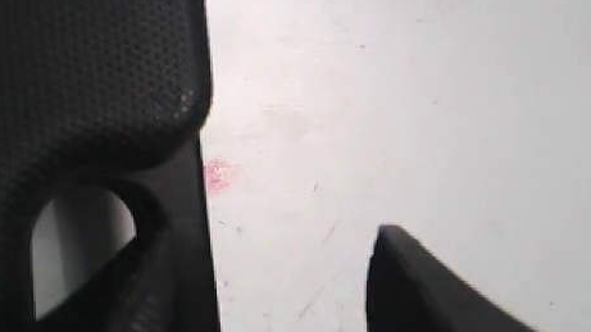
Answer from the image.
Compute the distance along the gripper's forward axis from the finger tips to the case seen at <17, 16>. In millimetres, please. around 11 millimeters
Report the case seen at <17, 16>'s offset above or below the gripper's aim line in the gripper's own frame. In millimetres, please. up: 51 millimeters
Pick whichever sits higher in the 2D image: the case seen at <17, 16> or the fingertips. the case seen at <17, 16>
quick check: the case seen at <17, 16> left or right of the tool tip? left
